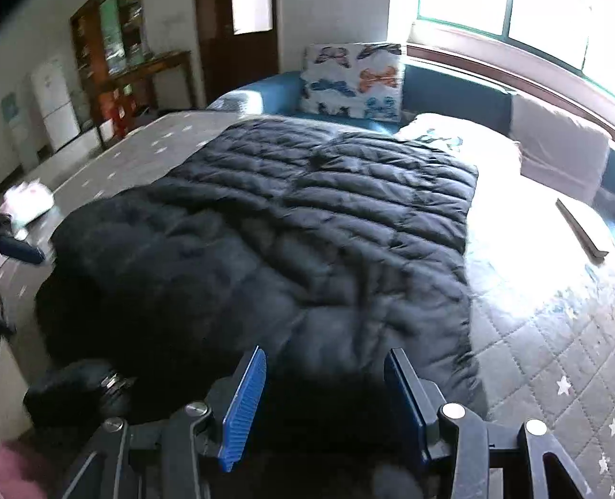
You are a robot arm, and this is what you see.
> How far into the scene is the grey star-print bed cover at 556,366, counting from the camera?
(A) 0.10m (B) 0.34m (C) 0.18m
(C) 0.18m
> Is point 320,138 or is point 260,72 the farther one from the camera?
(A) point 260,72 (B) point 320,138
(A) point 260,72
> Depth of point 158,394 from the viewer?
(A) 0.15m (B) 0.07m
(A) 0.15m
